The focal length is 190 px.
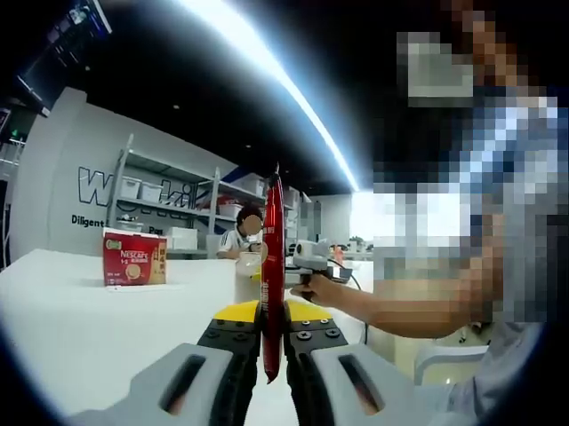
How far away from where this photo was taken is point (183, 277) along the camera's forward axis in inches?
28.65

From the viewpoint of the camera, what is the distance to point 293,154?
12.513ft

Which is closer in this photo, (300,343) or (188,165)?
(300,343)

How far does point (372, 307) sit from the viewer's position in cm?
31.9

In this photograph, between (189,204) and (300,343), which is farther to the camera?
(189,204)

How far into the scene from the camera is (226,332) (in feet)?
0.23

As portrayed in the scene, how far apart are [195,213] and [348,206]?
12.935 feet

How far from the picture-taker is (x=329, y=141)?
288.5cm

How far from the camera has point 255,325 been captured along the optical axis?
7.9cm

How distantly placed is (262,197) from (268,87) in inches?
89.06

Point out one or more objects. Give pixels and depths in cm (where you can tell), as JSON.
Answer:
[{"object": "coffee pouch", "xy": [272, 274], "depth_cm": 9.8}, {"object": "wall lettering", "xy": [97, 186]}, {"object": "white table", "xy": [80, 319]}]

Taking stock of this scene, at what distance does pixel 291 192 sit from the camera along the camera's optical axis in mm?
5056

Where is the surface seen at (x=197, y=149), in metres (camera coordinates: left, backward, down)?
(1.493, -3.143, -1.226)

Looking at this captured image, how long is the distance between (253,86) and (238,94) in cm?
24.6

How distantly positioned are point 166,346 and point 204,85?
8.392 ft

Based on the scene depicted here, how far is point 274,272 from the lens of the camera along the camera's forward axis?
9.8cm

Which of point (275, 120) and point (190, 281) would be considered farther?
point (275, 120)

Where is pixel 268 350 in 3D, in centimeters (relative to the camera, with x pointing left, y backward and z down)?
(0.6, -9.3, 8.2)
